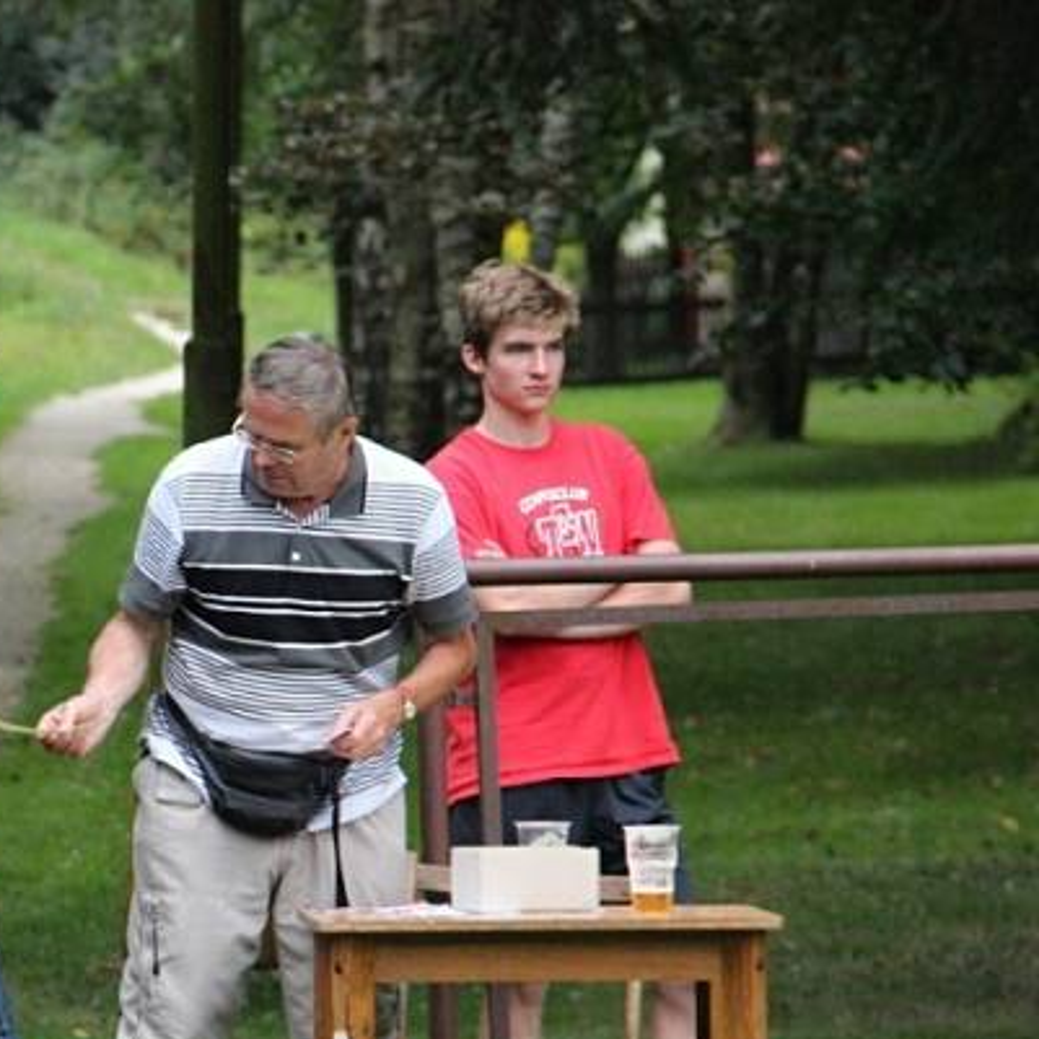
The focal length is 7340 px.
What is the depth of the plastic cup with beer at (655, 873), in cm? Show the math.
Edges: (652, 824), (652, 911)
Physical size ≈ 17.0 cm
Size in pixels = 911 - 824 = 87 px
Depth = focal length * physical size / size in pixels = 7340 * 17.0 / 87 = 1434.3 cm
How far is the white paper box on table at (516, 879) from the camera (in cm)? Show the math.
Edges: (450, 881), (601, 879)
Physical size ≈ 29.3 cm
Size in pixels = sqrt((601 - 450)^2 + (881 - 879)^2) = 151 px
Depth = focal length * physical size / size in pixels = 7340 * 29.3 / 151 = 1424.3 cm
